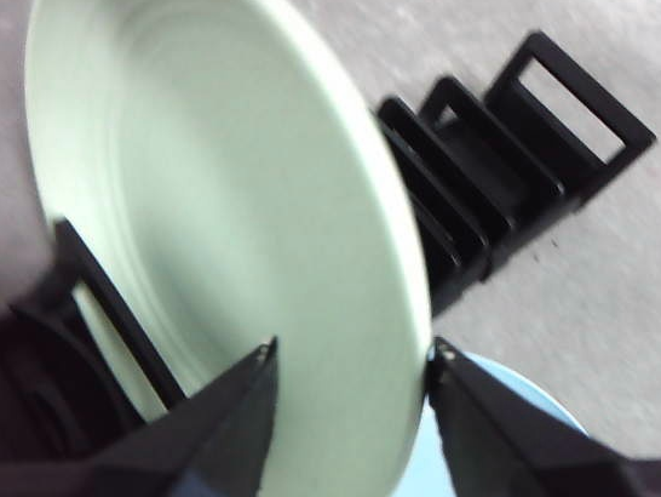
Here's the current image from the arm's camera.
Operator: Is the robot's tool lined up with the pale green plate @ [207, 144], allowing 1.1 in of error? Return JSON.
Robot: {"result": false}
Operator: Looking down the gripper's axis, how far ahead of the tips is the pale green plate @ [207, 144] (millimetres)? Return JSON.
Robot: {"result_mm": 90}
